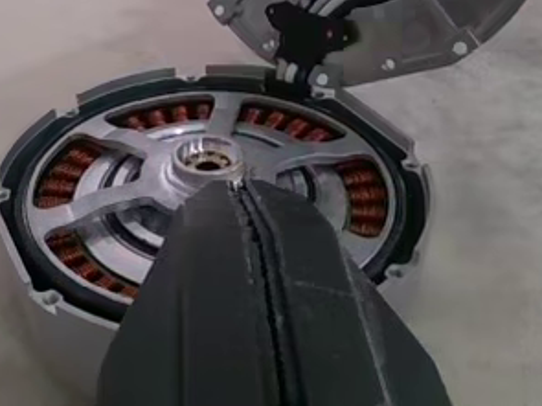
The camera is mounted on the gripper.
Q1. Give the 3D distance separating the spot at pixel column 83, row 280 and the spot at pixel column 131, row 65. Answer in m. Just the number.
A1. 0.126

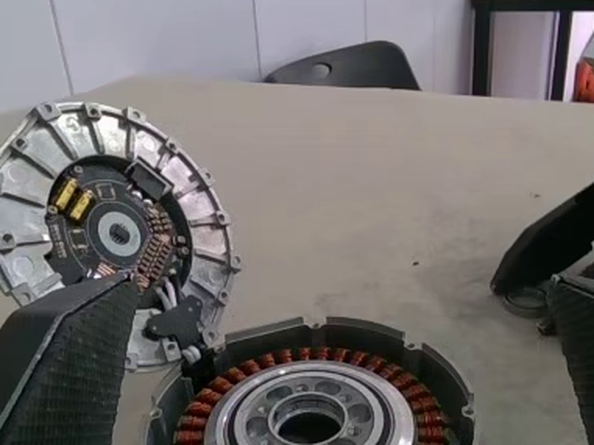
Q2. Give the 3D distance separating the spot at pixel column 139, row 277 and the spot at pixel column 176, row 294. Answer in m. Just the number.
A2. 0.014

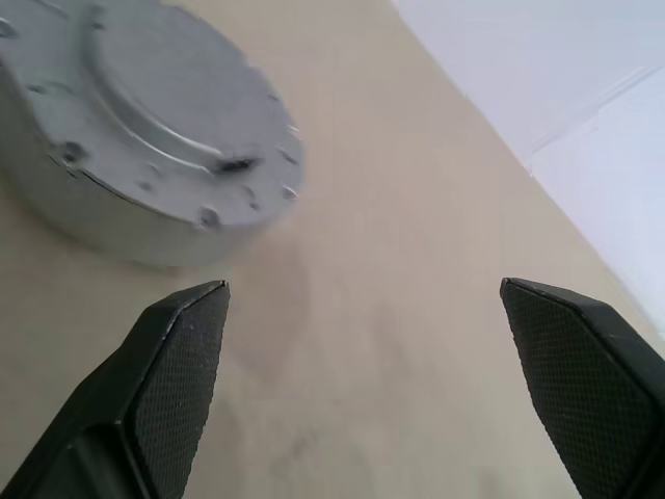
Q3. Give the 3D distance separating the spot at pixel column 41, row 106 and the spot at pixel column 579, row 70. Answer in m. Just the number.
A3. 0.604

